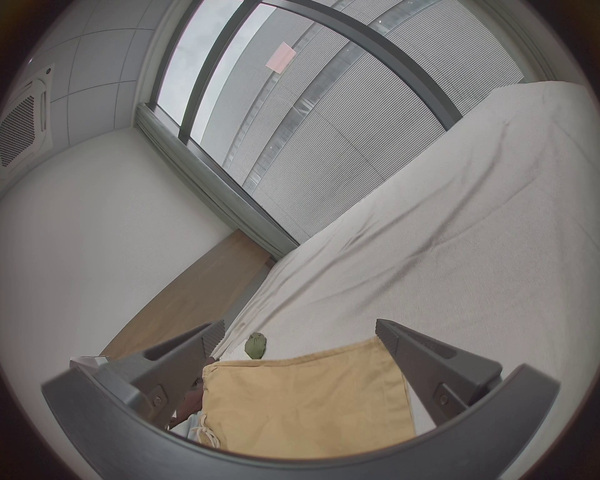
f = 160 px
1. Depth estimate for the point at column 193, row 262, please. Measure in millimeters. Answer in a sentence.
The depth of the point at column 193, row 262 is 1082 mm.
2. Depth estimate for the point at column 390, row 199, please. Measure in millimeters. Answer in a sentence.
The depth of the point at column 390, row 199 is 535 mm.
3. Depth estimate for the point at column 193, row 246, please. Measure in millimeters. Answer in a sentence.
The depth of the point at column 193, row 246 is 1140 mm.
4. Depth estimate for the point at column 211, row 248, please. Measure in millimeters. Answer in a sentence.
The depth of the point at column 211, row 248 is 1237 mm.
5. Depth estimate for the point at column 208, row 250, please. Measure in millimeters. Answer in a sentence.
The depth of the point at column 208, row 250 is 1207 mm.
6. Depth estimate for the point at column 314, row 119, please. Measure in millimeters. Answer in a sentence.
The depth of the point at column 314, row 119 is 868 mm.
